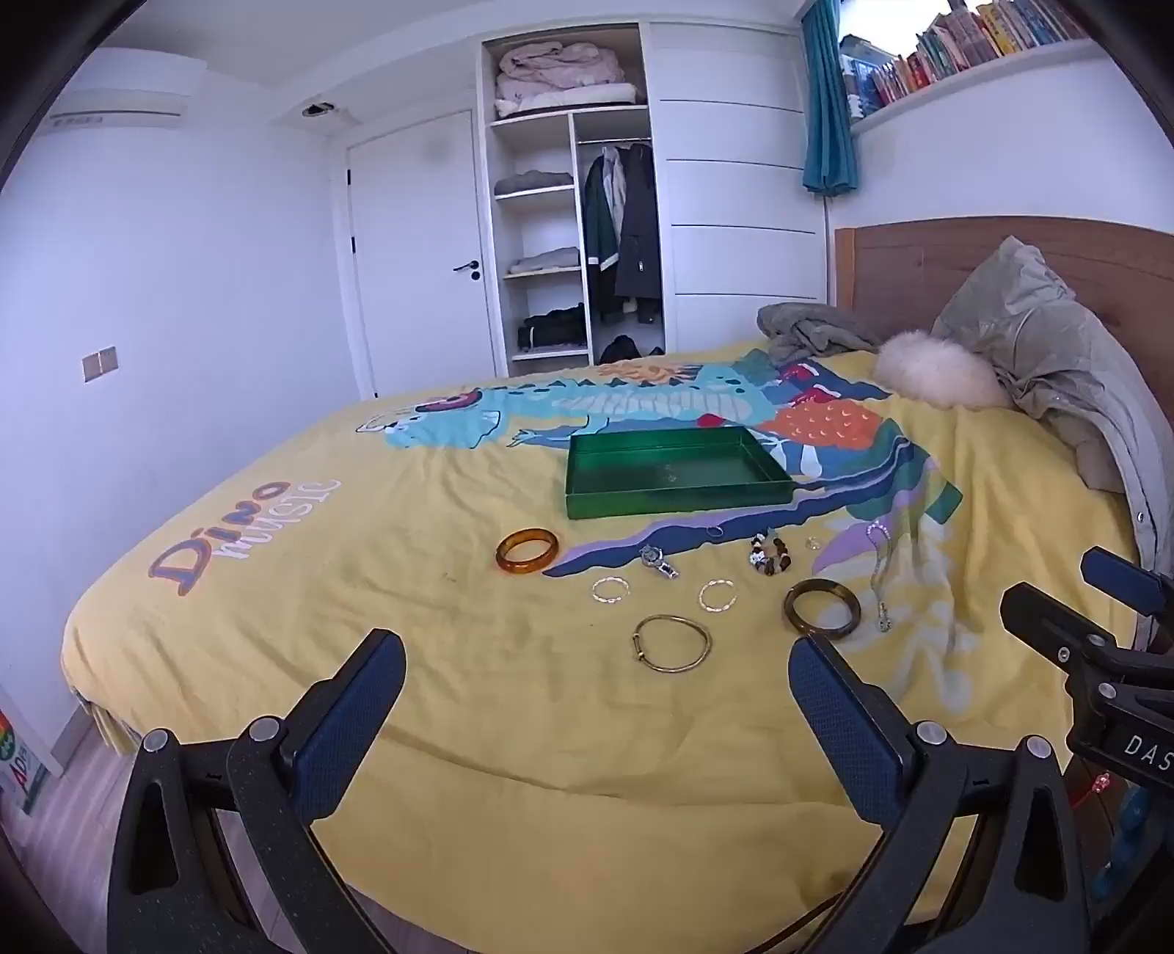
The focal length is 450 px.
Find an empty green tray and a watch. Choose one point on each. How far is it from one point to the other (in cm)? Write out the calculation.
Empty green tray: pixel (671, 469), depth ≈ 69.1 cm
Watch: pixel (656, 563), depth ≈ 48.2 cm
Offset in the image plane ≈ 12.6 cm
Depth offset = 69.1 − 48.2 = 20.9 cm
Distance = √(offset in the image plane² + depth offset²) = √(12.6² + 20.9²) = 24.4 cm
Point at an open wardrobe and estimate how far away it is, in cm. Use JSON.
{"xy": [573, 198], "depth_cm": 176.8}
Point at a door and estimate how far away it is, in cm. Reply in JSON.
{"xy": [421, 249], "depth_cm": 215.3}
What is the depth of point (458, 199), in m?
2.009
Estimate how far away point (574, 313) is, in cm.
192.4
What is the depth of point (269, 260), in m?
1.610
